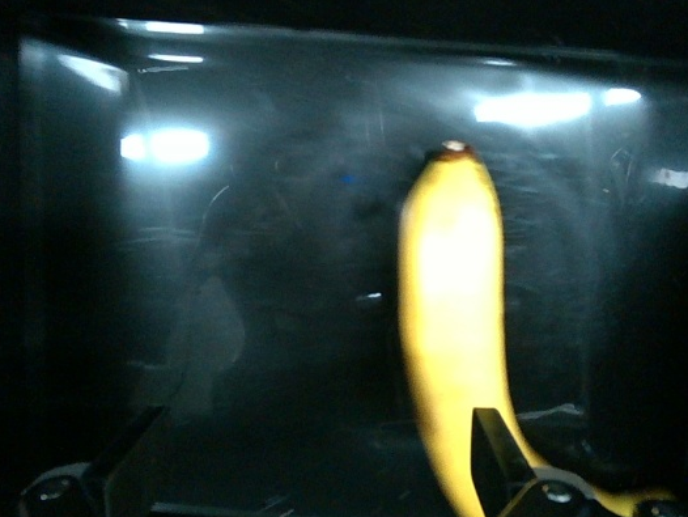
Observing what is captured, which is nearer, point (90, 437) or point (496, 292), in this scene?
point (496, 292)

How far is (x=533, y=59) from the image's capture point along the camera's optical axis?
198mm

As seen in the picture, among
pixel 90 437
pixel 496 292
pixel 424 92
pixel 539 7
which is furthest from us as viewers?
pixel 90 437

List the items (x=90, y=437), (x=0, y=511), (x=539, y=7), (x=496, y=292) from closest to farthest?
(x=0, y=511) → (x=539, y=7) → (x=496, y=292) → (x=90, y=437)

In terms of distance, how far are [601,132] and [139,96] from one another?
191mm

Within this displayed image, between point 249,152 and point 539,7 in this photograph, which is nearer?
point 539,7

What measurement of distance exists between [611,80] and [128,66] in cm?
19.7

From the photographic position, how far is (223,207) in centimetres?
21.7

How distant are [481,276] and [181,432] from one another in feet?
0.500

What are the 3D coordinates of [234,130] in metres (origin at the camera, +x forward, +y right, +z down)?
(0.211, -0.045, -0.054)

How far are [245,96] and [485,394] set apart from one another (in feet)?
0.494

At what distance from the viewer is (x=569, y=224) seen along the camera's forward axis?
0.210 m

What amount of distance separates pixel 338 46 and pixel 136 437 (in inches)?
6.20

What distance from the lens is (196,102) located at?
0.687ft

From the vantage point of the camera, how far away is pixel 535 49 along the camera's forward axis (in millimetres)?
195

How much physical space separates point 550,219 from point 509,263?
0.082 feet

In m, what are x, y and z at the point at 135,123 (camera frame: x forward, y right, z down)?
(0.212, -0.087, -0.057)

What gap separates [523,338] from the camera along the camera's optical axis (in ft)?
0.720

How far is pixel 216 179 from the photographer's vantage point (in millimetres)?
215

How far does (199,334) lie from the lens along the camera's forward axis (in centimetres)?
22.5

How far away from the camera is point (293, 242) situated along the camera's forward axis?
218 mm

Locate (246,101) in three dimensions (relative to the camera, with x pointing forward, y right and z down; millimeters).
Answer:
(208, -40, -65)
